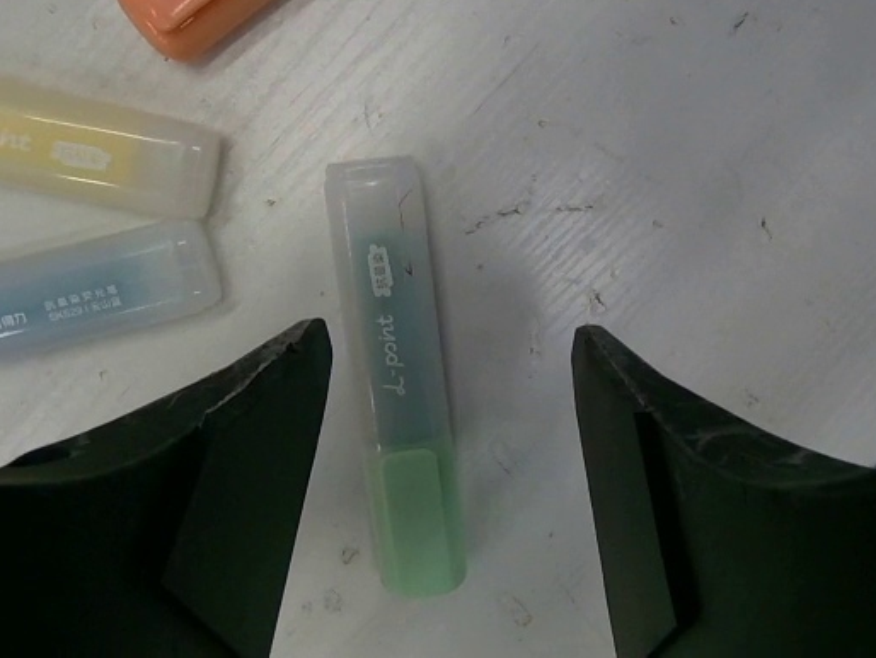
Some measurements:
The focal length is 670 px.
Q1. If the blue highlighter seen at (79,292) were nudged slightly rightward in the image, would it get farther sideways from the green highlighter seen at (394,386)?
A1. no

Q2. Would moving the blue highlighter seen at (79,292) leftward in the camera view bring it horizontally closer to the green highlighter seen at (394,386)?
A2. no

